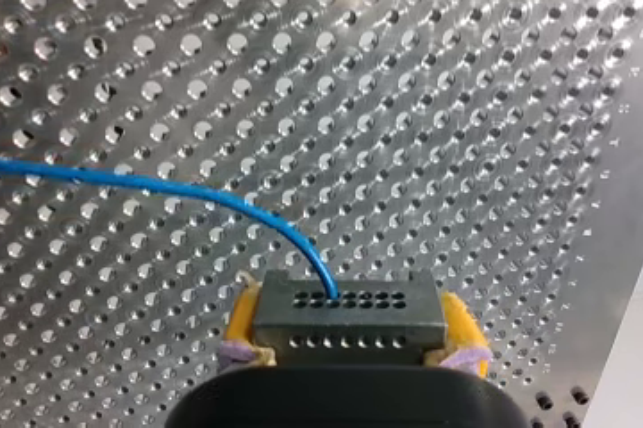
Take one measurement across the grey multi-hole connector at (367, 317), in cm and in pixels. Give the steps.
Real span: about 4.1 cm
Edges: (254, 317), (443, 317)
Span in the image = 443 - 254 = 189 px
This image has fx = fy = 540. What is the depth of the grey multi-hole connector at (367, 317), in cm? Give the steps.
Depth = focal length * real span / span in the image = 540 * 4.1 / 189 = 11.7 cm
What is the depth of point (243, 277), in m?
0.304
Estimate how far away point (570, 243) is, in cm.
33.8
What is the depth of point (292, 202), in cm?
29.0
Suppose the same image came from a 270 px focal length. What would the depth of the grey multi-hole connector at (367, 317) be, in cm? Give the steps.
Depth = focal length * real span / span in the image = 270 * 4.1 / 189 = 5.9 cm
